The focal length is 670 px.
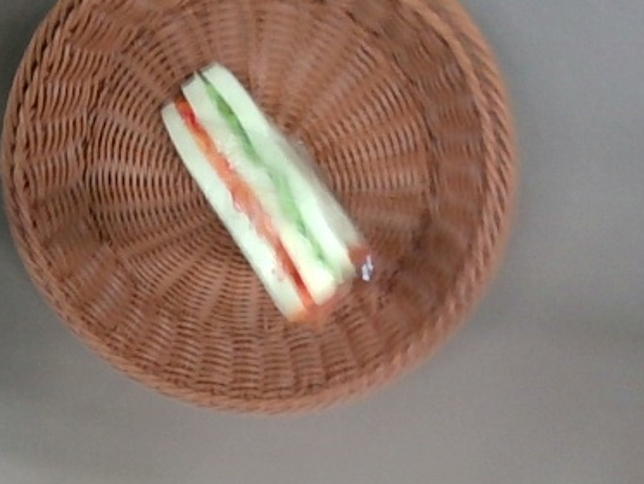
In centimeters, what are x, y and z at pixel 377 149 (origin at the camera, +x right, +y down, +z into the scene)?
(3.2, -5.5, 42.1)

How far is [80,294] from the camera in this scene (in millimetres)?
421

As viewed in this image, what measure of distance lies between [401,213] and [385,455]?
206 mm

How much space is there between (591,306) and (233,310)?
24.6 centimetres

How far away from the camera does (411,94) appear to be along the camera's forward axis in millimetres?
413

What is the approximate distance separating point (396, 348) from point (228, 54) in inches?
8.06

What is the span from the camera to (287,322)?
0.462 m

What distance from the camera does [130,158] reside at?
0.418 metres

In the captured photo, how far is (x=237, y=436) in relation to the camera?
0.514 meters

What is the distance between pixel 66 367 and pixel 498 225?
0.323m

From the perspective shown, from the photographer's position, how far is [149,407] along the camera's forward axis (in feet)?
1.648

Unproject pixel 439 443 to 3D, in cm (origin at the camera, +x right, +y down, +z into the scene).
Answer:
(9.1, 15.7, 52.2)

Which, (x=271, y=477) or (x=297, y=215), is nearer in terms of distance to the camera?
(x=297, y=215)

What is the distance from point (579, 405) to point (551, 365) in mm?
44

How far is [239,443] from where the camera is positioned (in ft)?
1.698

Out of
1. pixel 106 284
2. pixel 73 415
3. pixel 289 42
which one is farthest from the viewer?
pixel 73 415

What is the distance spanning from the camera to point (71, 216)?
0.421m

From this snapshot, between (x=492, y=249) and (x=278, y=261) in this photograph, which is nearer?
(x=278, y=261)

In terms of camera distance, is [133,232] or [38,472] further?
[38,472]

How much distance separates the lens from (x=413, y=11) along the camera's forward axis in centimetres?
36.2

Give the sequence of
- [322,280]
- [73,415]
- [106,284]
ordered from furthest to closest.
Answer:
[73,415] → [106,284] → [322,280]

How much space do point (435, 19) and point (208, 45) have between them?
0.128m

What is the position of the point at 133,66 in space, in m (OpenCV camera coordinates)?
(-0.112, -0.103, 0.399)
